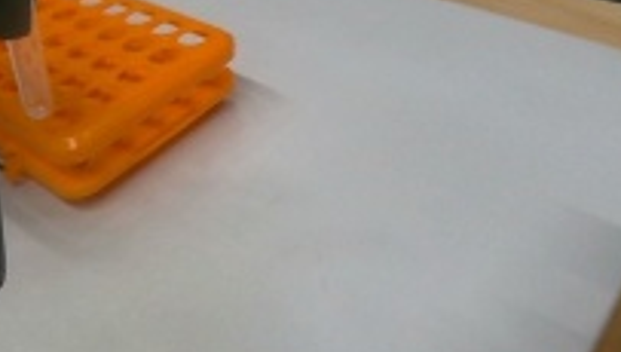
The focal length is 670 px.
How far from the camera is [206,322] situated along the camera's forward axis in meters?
0.283

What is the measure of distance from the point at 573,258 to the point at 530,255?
0.69 inches

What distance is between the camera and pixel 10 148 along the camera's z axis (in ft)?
1.111

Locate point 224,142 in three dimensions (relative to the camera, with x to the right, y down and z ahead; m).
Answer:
(-0.049, -0.019, 0.372)

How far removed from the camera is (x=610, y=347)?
0.173 m

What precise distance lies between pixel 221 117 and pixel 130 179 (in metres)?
0.068

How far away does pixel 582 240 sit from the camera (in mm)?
311

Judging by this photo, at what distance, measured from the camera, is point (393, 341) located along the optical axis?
27.5cm

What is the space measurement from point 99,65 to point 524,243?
0.234m

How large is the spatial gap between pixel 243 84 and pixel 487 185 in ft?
0.526

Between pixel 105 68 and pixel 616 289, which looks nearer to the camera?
pixel 616 289

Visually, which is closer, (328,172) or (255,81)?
(328,172)

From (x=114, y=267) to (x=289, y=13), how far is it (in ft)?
0.805

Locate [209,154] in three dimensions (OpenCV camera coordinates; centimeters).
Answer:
(-5.6, -1.2, 36.3)

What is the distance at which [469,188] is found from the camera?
338mm

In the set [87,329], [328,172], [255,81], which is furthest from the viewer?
[255,81]

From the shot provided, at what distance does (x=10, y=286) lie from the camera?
0.300m

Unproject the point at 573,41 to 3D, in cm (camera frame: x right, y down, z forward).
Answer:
(16.7, -8.7, 43.2)

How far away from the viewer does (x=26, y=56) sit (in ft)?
0.935

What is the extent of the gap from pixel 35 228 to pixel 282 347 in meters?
0.143

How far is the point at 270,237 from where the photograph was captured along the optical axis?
31.8 cm

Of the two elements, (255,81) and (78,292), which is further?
(255,81)

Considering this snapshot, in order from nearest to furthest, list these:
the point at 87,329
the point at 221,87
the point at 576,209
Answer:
1. the point at 87,329
2. the point at 576,209
3. the point at 221,87
